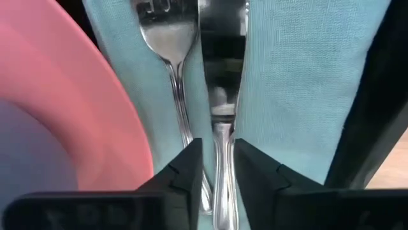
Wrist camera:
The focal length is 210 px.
Input: Say which of the teal napkin at [299, 83] and the knife at [220, 121] is closer to the gripper's fingertips. Reply in plain English.
Output: The knife — that one's closer.
Input: In the gripper's own frame, where vertically is the fork at [166, 38] compared with the gripper's line of pointing in m? Reply in plain English.
Output: Shift 0.055 m up to line up.
Input: For the next grasp on the fork at [166, 38], shift left or shift right? Reply in plain English.
Output: Left, that's it.
